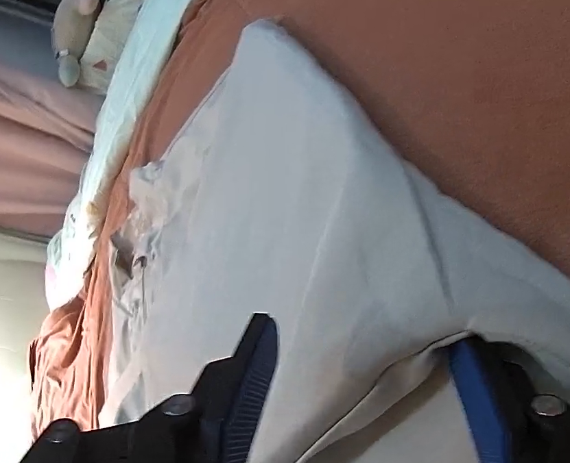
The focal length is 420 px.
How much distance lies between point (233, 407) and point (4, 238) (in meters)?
1.662

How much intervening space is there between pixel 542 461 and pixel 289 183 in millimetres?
180

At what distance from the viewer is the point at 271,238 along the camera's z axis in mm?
226

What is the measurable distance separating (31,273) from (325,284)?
4.823 feet

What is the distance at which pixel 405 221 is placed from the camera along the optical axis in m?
0.143

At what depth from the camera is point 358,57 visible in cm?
22.3

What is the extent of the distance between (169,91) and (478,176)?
23.12 inches

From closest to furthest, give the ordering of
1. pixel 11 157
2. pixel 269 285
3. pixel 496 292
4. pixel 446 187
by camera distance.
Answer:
pixel 496 292 → pixel 446 187 → pixel 269 285 → pixel 11 157

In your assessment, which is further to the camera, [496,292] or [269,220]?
[269,220]

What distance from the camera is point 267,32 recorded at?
0.930ft

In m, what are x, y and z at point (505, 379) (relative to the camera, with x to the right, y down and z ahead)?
(0.047, 0.034, 0.082)

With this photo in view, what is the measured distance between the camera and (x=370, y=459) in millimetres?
143

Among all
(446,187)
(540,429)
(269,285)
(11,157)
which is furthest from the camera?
(11,157)

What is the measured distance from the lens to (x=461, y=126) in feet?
0.500

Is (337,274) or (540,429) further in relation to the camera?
(337,274)

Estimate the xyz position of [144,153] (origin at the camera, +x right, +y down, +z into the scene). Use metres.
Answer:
(-0.226, -0.121, 0.649)

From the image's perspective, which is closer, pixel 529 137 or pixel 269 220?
pixel 529 137

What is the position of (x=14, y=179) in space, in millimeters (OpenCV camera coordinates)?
(-1069, -184, 1419)

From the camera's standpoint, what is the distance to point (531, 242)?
117 millimetres

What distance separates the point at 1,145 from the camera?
132.0 cm

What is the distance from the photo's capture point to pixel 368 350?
0.455 ft

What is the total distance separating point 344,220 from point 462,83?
0.075 metres

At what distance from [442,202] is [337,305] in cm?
5.5
